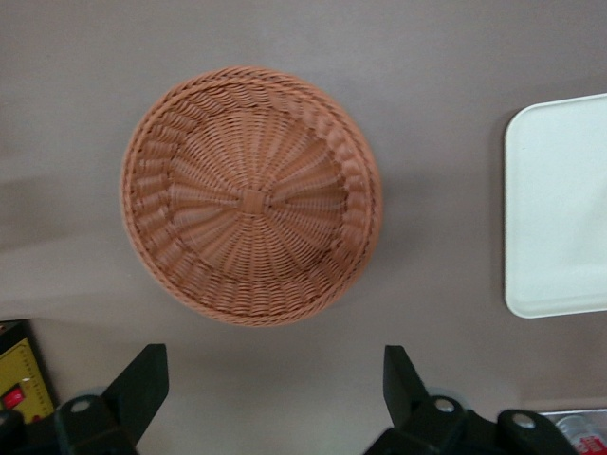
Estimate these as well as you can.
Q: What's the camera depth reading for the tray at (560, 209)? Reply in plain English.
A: The estimated depth of the tray at (560, 209) from the camera is 43.9cm.
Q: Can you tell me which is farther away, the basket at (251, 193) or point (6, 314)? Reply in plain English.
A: Comparing the basket at (251, 193) with point (6, 314), the object at greater depth is point (6, 314).
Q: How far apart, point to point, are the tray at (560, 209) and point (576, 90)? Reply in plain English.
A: The distance separating the tray at (560, 209) and point (576, 90) is roughly 13.3cm.
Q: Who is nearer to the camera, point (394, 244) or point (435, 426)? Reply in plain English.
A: Between point (394, 244) and point (435, 426), the one more in the foreground is point (435, 426).
